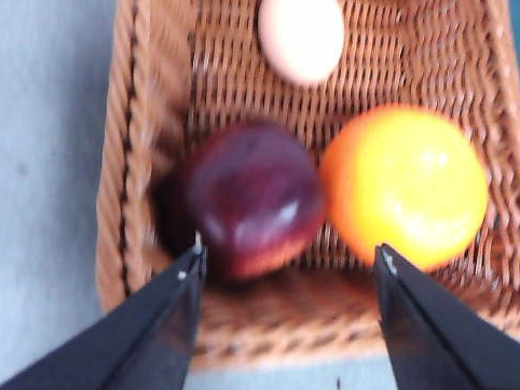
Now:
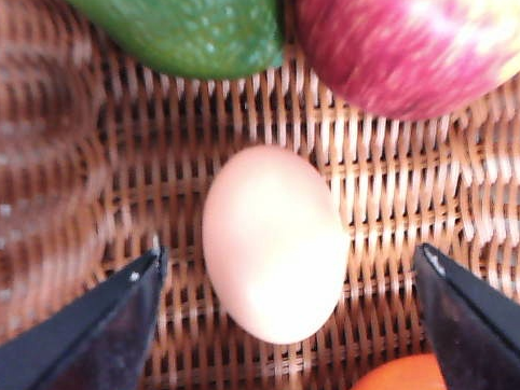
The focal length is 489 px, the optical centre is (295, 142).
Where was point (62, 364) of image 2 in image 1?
on the gripper
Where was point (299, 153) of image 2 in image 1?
hidden
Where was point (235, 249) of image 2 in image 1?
[282, 12]
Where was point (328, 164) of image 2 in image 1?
hidden
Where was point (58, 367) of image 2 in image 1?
on the gripper
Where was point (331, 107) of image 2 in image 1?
out of view
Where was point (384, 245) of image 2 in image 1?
[357, 77]
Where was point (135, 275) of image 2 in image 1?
on the gripper
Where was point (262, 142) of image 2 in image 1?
out of view
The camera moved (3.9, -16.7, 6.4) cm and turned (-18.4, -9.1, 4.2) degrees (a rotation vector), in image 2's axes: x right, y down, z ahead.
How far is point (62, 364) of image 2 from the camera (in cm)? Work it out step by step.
Match in image 1: it moves with the camera, so can't triangulate
Estimated depth: about 7.7 cm
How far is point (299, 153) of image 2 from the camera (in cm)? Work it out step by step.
Match in image 1: hidden, so can't triangulate
Estimated depth: about 17.8 cm
